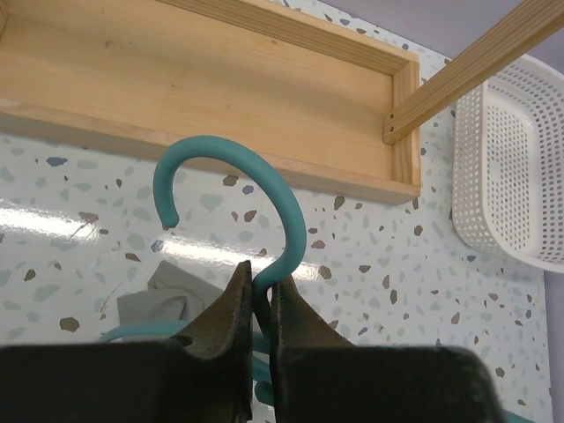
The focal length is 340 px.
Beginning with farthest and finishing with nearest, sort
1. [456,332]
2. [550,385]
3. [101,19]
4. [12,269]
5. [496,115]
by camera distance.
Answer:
[496,115]
[550,385]
[456,332]
[101,19]
[12,269]

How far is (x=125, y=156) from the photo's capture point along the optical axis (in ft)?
1.338

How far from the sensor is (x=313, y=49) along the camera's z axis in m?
0.524

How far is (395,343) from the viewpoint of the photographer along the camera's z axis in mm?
480

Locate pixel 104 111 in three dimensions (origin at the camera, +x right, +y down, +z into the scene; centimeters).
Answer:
(-21.8, -12.2, 40.5)

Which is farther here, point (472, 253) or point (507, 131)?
point (507, 131)

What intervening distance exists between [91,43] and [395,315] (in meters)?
0.534

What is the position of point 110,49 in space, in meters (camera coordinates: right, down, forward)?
(-0.220, -0.204, 0.422)

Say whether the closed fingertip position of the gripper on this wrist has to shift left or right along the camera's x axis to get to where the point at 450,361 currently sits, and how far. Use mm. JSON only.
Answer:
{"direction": "right", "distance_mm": 24}

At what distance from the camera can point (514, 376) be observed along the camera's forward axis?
1.767ft

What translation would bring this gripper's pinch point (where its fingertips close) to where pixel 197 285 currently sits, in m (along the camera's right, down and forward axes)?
(-0.098, 0.059, 0.257)

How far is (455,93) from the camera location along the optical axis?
40.9cm

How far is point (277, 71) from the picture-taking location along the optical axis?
498mm

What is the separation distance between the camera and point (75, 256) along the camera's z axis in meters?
0.369

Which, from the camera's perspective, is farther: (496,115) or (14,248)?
(496,115)

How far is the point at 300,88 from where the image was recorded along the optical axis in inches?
19.93

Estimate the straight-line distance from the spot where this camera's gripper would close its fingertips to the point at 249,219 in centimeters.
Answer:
30.0

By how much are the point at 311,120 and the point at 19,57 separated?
0.360 metres

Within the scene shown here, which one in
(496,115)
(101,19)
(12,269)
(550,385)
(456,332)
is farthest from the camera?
(496,115)

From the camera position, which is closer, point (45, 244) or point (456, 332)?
point (45, 244)

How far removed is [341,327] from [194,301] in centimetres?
19.6

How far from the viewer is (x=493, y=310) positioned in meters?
0.552

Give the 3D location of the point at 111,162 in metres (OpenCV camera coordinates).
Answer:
(-0.207, -0.061, 0.402)

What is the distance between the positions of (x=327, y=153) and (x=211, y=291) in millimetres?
250

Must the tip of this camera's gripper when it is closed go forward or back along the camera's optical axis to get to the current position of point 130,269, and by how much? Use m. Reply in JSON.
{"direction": "forward", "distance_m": 0.237}

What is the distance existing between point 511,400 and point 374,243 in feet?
1.091

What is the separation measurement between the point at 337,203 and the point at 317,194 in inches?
1.31
